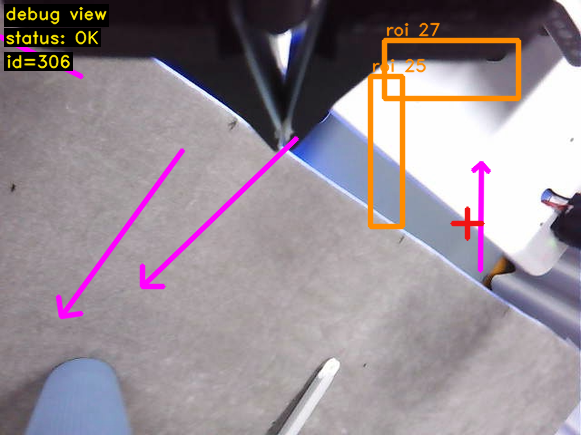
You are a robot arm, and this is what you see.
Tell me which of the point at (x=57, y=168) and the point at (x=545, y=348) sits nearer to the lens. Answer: The point at (x=57, y=168)
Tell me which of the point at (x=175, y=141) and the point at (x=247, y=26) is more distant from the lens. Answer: The point at (x=175, y=141)
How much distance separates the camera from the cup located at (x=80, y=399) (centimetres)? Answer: Approximately 29.3 centimeters
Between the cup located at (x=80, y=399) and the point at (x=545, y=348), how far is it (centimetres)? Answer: Approximately 61.8 centimeters
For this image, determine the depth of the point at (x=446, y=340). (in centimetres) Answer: Approximately 51.4 centimeters
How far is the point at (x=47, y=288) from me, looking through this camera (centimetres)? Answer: Approximately 31.8 centimeters
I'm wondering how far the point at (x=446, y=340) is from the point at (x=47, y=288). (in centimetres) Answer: Approximately 44.5 centimeters
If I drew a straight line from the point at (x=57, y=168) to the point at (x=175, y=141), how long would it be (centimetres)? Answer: Approximately 8.5 centimeters
